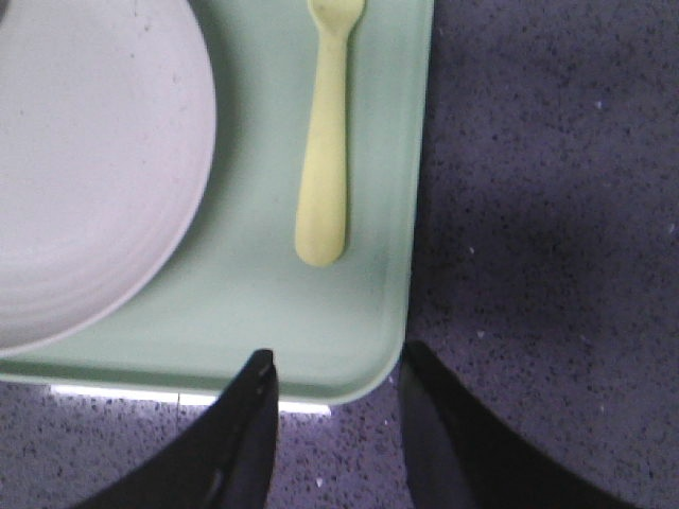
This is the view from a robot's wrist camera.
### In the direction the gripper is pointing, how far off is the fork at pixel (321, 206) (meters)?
Around 0.122 meters.

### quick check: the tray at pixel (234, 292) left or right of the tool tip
Left.

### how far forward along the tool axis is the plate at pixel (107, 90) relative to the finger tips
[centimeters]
Around 14.4 centimeters.

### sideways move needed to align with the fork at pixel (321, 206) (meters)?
Left 0.010 meters.

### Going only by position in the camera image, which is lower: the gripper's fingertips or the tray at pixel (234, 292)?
The gripper's fingertips.

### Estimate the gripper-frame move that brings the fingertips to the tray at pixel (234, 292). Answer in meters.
Left 0.049 meters, down 0.033 meters, forward 0.114 meters.

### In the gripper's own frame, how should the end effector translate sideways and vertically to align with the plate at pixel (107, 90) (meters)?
Left 0.106 meters, up 0.052 meters.

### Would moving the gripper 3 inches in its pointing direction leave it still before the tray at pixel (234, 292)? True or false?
True.

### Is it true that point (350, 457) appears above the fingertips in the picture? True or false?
False.

